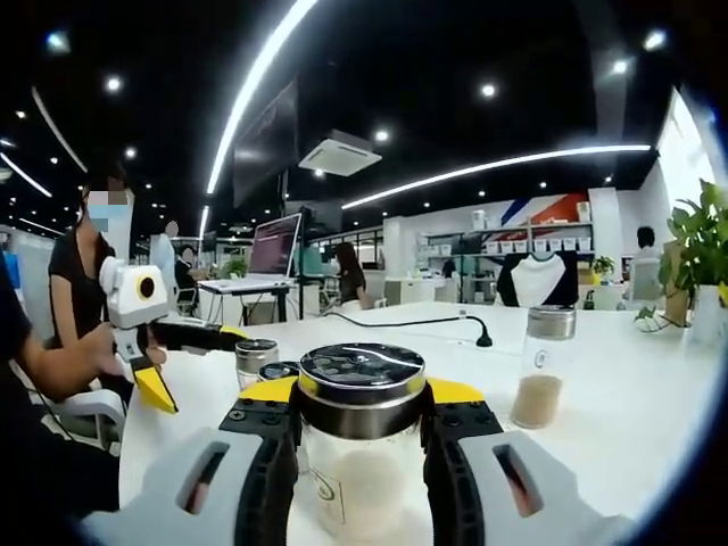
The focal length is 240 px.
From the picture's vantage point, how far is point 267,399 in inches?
3.07

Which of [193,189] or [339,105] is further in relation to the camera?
[193,189]

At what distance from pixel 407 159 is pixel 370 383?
4338 millimetres

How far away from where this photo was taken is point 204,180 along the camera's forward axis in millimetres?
3872

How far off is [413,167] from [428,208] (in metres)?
1.641

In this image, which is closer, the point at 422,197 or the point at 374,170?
the point at 374,170

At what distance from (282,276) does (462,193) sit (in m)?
5.413

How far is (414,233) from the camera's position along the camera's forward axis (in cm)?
577.5

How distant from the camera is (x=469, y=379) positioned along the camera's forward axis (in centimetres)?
30.0

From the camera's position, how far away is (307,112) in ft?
8.329

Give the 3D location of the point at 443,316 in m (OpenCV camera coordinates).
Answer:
(0.283, 0.152, 0.789)

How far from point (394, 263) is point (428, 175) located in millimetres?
2184

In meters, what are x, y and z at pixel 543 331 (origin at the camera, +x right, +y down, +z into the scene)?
(0.164, 0.053, 0.167)

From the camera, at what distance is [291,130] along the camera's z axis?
0.638 meters

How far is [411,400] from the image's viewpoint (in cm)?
8.4

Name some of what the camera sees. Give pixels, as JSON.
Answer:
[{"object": "person", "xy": [81, 284]}, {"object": "glass seasoning bottle", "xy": [362, 466]}]

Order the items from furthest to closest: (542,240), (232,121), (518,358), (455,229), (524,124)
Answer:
(455,229), (542,240), (524,124), (232,121), (518,358)

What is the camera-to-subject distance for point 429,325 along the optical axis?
2.172 ft
